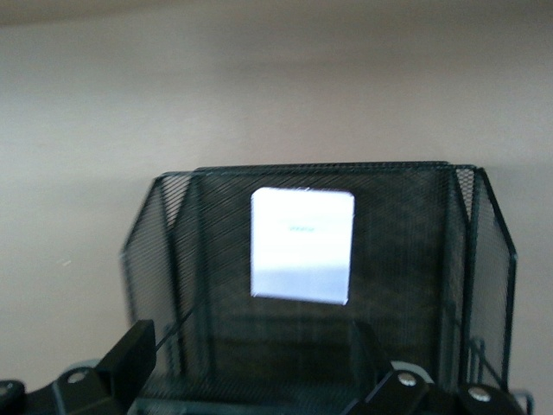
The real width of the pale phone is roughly 7.5 centimeters.
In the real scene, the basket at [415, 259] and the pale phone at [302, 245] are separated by 13.5 centimeters, point to point.
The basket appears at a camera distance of 32.0 centimeters.
